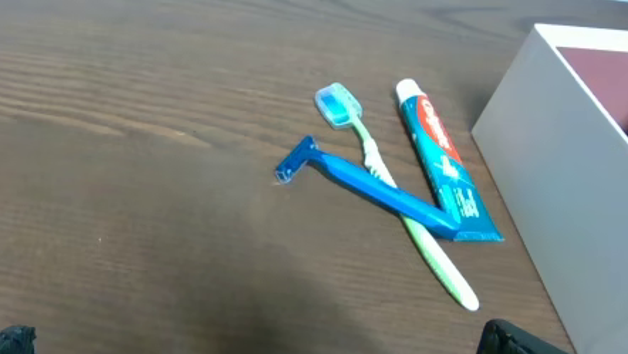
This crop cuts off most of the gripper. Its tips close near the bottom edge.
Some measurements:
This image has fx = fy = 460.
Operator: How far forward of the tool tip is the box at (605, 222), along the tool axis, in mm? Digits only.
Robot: 120
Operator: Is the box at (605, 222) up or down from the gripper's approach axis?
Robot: down
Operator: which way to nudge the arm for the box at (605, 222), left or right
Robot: right
